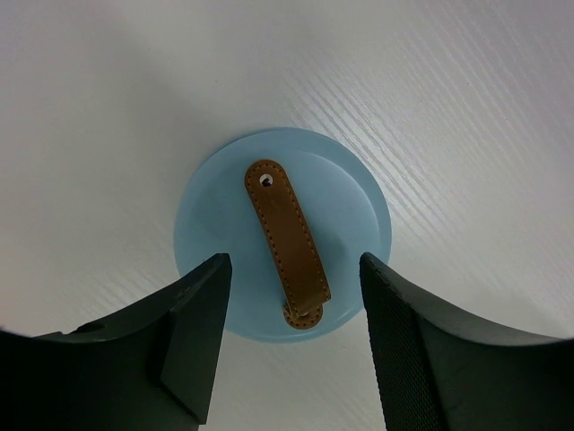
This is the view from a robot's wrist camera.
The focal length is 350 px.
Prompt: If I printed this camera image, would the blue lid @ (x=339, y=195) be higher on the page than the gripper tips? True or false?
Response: true

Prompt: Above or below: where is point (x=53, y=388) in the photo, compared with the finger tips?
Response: below

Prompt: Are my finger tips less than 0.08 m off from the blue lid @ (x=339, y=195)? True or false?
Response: true

